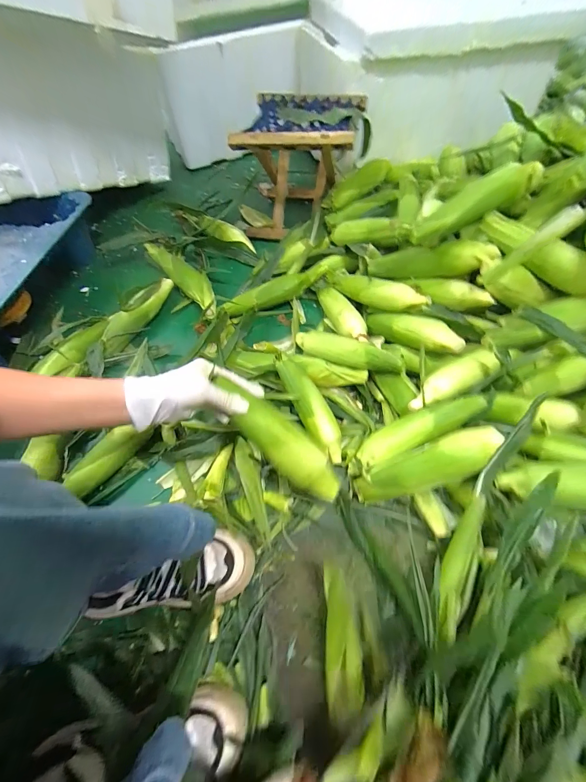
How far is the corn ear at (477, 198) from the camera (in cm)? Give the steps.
Endpoints: (411, 235), (543, 168)
Real span ≈ 25.9 cm
Span in pixels = √((543 − 411)² + (235 − 168)²) = 148 px
Focal length ≈ 320 px
Depth = focal length × real span ÷ span in pixels = 320 × 25.9 ÷ 148 = 56.0 cm
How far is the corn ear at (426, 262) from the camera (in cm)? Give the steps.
Endpoints: (367, 273), (500, 252)
Real span ≈ 26.2 cm
Span in pixels = √((500 − 367)² + (273 − 252)²) = 135 px
Depth = focal length × real span ÷ span in pixels = 320 × 26.2 ÷ 135 = 62.1 cm
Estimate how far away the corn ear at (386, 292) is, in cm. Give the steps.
Endpoints: (332, 284), (430, 302)
Real span ≈ 20.9 cm
Span in pixels = √((430 − 332)² + (302 − 284)²) = 100 px
Depth = focal length × real span ÷ span in pixels = 320 × 20.9 ÷ 100 = 66.9 cm
